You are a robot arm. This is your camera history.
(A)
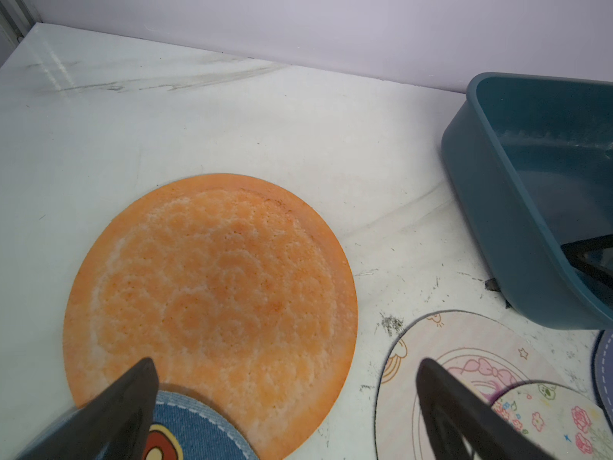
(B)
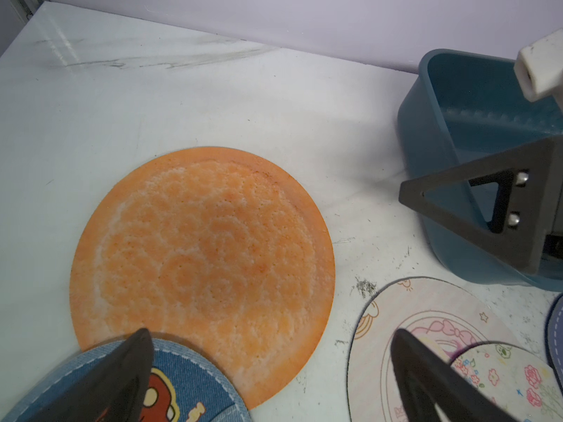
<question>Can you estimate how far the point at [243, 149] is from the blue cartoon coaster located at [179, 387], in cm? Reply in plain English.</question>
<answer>That's roughly 20.1 cm.</answer>
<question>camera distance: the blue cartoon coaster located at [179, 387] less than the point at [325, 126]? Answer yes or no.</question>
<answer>yes</answer>
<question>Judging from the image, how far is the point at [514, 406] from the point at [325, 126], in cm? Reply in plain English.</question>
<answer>Roughly 30.4 cm.</answer>
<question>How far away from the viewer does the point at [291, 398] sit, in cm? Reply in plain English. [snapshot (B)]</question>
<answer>It's roughly 17.8 cm from the lens.</answer>
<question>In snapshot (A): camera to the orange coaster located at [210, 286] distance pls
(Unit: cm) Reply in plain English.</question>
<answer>Around 19.6 cm.</answer>
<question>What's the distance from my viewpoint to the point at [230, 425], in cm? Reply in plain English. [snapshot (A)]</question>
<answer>16.1 cm from the camera.</answer>
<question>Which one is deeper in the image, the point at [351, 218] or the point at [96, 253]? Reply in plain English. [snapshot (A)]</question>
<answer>The point at [351, 218] is further away.</answer>
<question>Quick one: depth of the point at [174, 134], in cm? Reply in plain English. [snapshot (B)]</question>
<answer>Estimated at 24.8 cm.</answer>
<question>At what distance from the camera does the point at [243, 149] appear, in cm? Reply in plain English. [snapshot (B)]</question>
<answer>25.7 cm, roughly.</answer>
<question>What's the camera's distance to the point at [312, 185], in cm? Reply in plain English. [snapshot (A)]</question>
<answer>Looks like 26.6 cm.</answer>
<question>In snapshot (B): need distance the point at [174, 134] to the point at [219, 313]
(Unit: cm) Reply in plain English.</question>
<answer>Roughly 17.6 cm.</answer>
